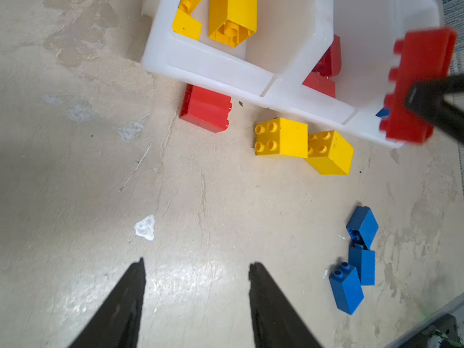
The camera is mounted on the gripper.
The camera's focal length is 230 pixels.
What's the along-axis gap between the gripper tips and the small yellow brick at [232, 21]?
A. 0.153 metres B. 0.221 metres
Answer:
A
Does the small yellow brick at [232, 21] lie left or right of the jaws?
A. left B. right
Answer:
B
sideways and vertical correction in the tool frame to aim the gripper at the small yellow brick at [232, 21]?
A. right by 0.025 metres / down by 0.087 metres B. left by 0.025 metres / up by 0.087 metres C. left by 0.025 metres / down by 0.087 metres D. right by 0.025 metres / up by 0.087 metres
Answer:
D
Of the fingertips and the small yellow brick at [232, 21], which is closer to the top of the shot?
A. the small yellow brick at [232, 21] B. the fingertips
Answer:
A
